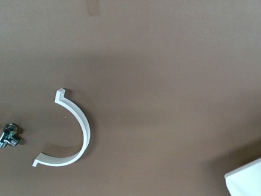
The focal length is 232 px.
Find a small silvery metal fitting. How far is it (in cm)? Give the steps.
Pixel: (7, 134)
Edges: (7, 144), (15, 124)
Apparent size = sqrt((15 - 7)^2 + (144 - 124)^2) = 22 px
Actual size ≈ 4.8 cm
Distance from the camera = focal length * actual size / apparent size = 232 * 4.8 / 22 = 50.6 cm
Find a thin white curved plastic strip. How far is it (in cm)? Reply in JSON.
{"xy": [86, 132], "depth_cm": 47.9}
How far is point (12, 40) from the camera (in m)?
0.43
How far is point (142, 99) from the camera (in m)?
0.47
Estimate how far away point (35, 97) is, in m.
0.47
